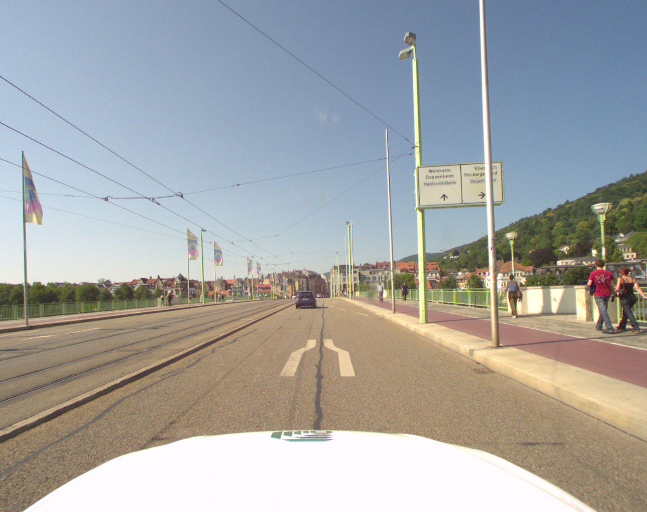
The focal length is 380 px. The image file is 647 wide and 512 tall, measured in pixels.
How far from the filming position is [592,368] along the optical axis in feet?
19.7

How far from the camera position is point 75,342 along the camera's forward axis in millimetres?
11222

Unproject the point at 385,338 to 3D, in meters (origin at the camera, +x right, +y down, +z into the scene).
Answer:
(1.89, 2.54, 11.67)

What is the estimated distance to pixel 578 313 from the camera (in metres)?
12.6

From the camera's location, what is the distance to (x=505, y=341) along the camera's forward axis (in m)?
8.98

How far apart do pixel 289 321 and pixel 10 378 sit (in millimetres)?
12980

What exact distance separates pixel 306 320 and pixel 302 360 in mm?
10692

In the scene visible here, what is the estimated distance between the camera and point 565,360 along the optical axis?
21.9 ft

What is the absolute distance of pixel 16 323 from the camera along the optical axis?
70.9 feet

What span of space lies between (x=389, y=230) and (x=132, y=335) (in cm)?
1362

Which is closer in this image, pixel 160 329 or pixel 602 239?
pixel 602 239

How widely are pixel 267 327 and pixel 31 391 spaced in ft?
34.0

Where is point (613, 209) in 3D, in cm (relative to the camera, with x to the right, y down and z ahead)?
(850, -128, 1193)

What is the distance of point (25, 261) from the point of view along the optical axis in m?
20.4

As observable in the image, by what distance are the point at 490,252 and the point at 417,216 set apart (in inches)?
249

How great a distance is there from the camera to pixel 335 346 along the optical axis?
1005 centimetres

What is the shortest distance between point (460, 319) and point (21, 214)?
78.0 ft

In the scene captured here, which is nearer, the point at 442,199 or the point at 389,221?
the point at 442,199

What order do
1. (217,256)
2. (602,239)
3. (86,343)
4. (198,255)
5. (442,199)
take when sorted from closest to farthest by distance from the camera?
(86,343) < (602,239) < (442,199) < (198,255) < (217,256)

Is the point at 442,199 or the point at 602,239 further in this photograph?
the point at 442,199

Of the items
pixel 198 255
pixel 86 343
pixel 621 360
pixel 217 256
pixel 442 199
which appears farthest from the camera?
pixel 217 256

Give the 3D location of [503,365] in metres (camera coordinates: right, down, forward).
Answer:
(3.12, 1.90, 6.70)

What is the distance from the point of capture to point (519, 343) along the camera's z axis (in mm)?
8724
